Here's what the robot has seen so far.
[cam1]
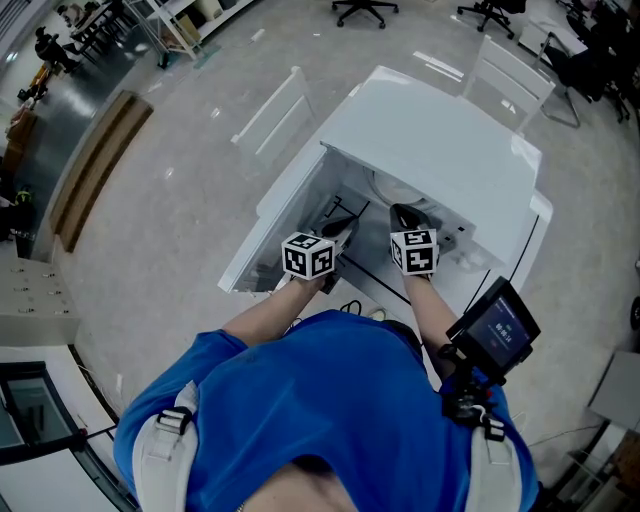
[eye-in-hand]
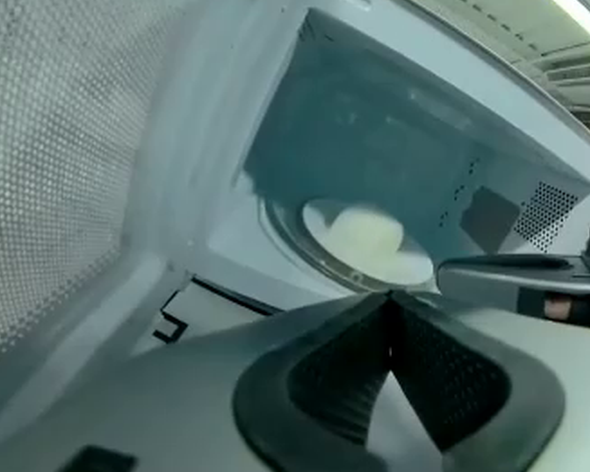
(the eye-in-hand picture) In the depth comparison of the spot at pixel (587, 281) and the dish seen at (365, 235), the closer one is the spot at pixel (587, 281).
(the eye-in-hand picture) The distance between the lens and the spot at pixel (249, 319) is 23.5 centimetres.
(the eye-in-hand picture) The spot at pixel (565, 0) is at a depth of 81.4 centimetres.
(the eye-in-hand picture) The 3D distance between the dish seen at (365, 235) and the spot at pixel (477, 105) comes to 15.9 centimetres.
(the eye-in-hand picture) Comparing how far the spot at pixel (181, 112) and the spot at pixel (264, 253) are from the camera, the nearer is the spot at pixel (181, 112).
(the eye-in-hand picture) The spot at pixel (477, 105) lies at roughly 13.6 centimetres from the camera.
